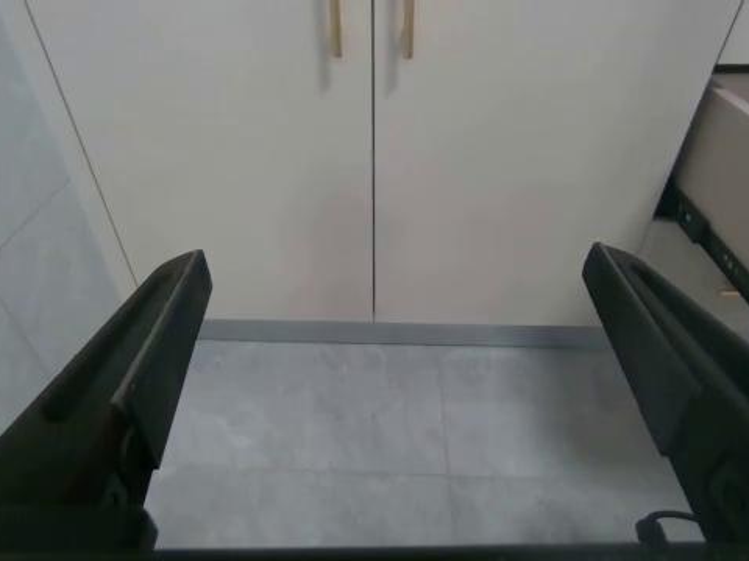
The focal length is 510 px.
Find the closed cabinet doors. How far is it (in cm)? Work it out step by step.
Location: (490, 156)
Edge pixels: (375, 162), (671, 162)
Size in the image = 671 - 375 = 296 px
Real size ≈ 40.7 cm
Depth = focal length · real size / size in the image = 510 · 40.7 / 296 = 70.1 cm
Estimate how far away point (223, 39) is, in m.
0.610
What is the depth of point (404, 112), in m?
0.659
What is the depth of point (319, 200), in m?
0.757
